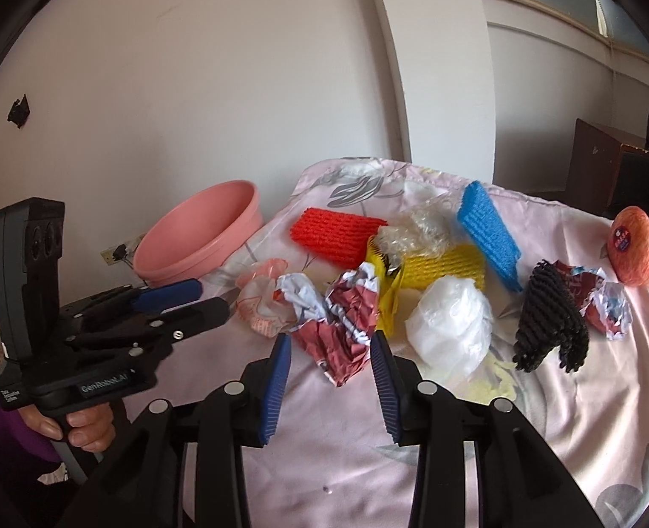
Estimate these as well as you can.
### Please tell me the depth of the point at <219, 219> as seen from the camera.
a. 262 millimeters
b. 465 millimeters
b

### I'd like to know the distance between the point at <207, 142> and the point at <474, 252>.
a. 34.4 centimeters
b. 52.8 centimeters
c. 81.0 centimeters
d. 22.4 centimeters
c

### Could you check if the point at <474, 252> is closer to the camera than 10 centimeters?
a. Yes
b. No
b

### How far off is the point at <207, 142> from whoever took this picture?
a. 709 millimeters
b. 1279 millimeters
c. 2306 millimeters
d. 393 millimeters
a

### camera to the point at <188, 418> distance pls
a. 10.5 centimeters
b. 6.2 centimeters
b

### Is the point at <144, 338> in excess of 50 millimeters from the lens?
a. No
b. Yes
b

